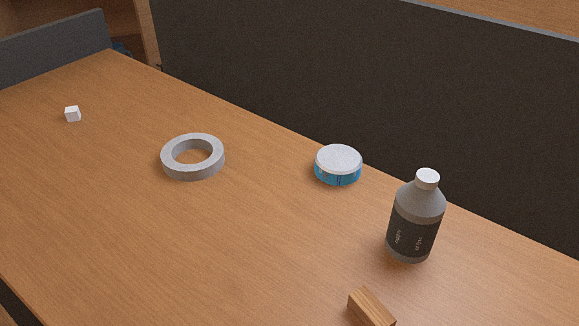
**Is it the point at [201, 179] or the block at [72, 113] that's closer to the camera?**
the point at [201, 179]

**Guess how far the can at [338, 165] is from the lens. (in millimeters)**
723 mm

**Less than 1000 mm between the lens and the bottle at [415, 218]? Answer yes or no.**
yes

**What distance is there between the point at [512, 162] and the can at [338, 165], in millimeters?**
338 mm

